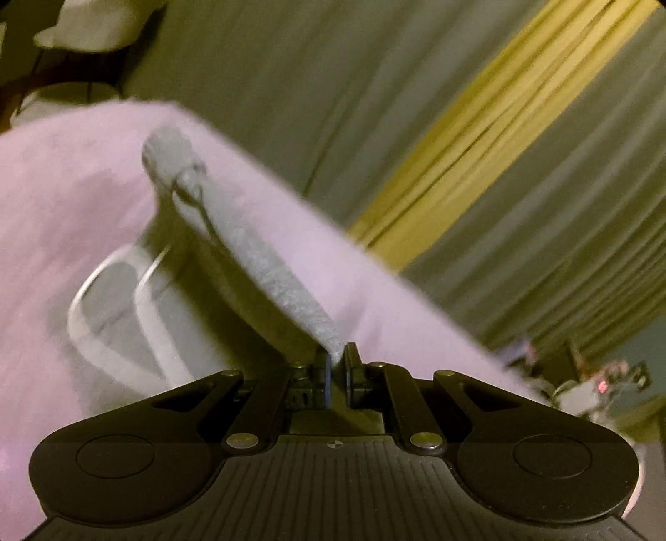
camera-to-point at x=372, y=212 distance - 1.22 m
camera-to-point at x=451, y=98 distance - 0.89 m
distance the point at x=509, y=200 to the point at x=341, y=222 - 0.69 m
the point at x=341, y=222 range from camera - 1.28 m
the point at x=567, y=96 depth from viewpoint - 0.77 m
